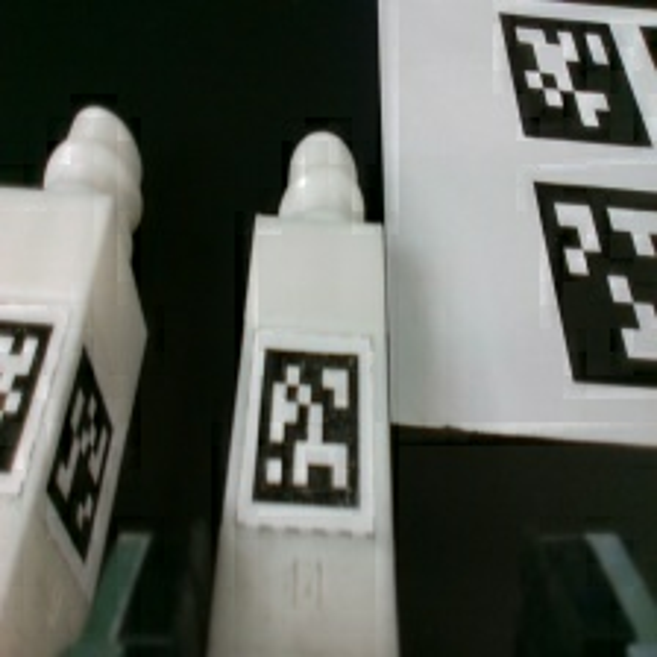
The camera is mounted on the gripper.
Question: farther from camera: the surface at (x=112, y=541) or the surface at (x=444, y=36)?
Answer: The surface at (x=444, y=36)

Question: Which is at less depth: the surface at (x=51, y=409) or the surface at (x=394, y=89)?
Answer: The surface at (x=51, y=409)

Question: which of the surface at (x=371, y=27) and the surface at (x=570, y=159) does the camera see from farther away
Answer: The surface at (x=371, y=27)

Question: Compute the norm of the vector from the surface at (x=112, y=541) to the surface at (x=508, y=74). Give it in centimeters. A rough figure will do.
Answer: 17 cm

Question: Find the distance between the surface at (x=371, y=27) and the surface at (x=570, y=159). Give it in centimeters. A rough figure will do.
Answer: 8 cm

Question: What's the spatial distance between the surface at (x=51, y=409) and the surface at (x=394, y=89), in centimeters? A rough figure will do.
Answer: 13 cm

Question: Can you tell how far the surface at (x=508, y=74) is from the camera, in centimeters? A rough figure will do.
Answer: 19 cm

